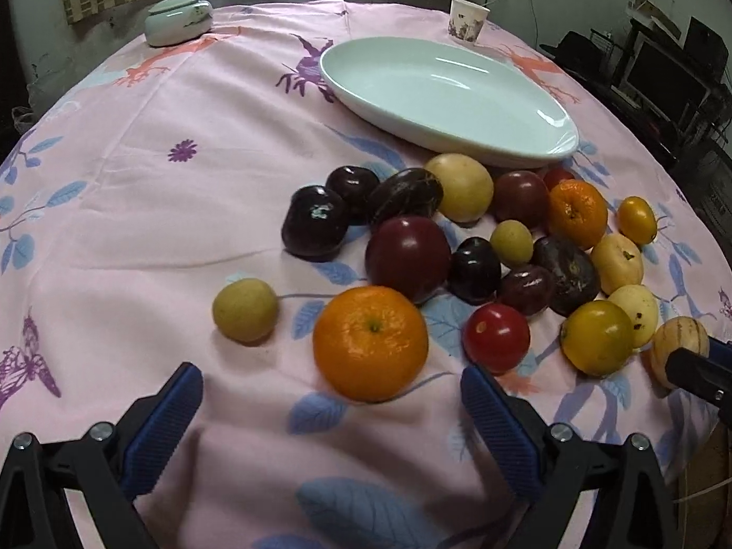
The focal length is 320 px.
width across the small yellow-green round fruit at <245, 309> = 1 in
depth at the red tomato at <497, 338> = 5 in
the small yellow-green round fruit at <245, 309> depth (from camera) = 5 in
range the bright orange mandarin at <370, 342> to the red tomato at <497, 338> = 2 in
